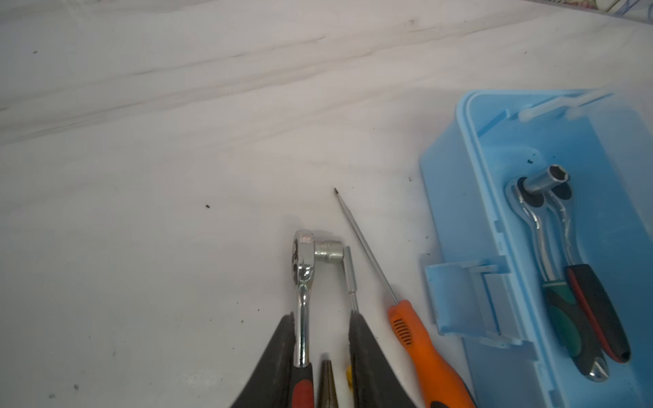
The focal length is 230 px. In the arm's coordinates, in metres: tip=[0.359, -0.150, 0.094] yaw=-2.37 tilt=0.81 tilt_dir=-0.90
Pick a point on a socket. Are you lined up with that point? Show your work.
Socket: pixel (550, 178)
Going straight down, the gripper lands at: (309, 310)
Error right in the image ≈ 0.195 m
Error up in the image ≈ 0.093 m
Image right, in the arm's axes = (cos(yaw), sin(yaw)) = (cos(-2.37), sin(-2.37)) = (-0.717, -0.697)
Image up, in the arm's axes = (-sin(yaw), cos(yaw)) = (0.697, -0.717)
Move = error right * image right + error up * image up = 0.195 * (-0.717, -0.697) + 0.093 * (0.697, -0.717) = (-0.075, -0.203) m
New position = tip + move = (0.359, -0.150) + (-0.075, -0.203) = (0.284, -0.353) m
Length of the move = sqrt((-0.075)^2 + (-0.203)^2) = 0.216 m
Lined up (within 0.02 m)? 0.216 >= 0.02, so no
